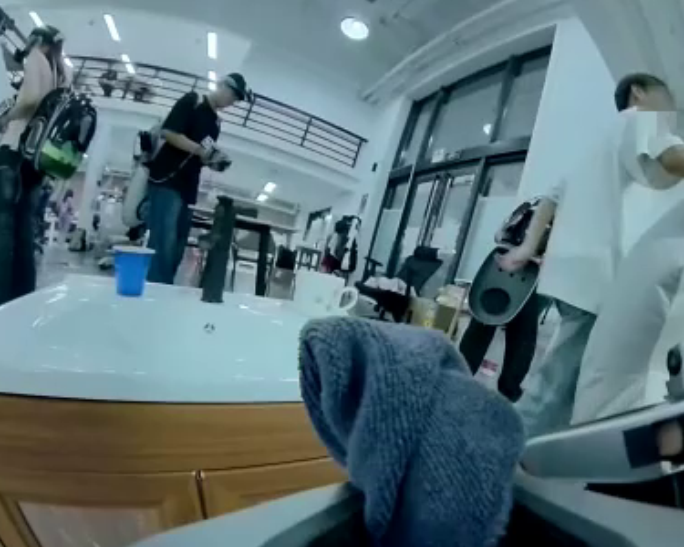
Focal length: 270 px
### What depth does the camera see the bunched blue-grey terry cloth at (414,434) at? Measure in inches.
approximately 2.3 in

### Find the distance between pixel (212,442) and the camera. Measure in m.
approximately 0.230 m

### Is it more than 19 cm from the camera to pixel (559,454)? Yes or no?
no

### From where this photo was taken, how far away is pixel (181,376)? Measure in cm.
approximately 22.8 cm

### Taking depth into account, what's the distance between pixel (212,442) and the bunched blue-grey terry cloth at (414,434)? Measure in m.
approximately 0.249 m

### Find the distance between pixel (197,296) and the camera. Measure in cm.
approximately 54.6 cm

